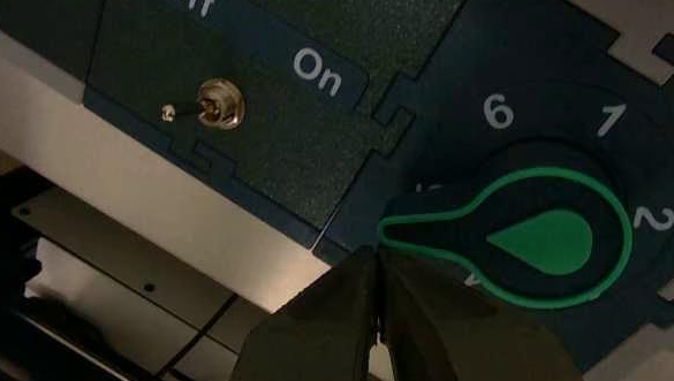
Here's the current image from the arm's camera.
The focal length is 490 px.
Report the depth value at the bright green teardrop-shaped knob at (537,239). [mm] 125
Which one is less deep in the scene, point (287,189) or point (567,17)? point (567,17)
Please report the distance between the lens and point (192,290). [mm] 477
